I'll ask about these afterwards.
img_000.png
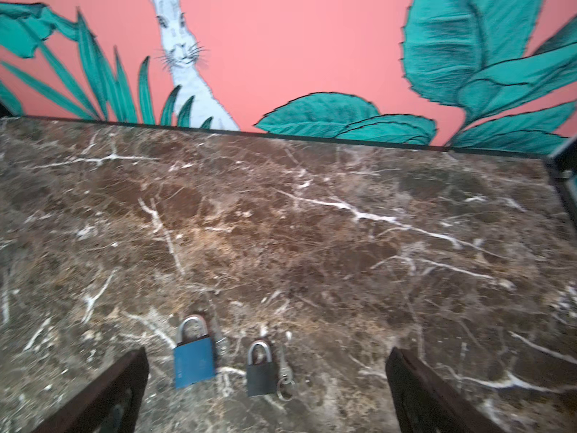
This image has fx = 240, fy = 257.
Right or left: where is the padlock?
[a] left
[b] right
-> a
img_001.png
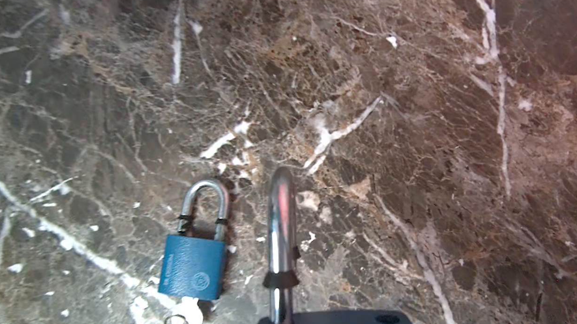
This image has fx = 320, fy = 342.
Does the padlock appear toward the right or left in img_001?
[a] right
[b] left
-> b
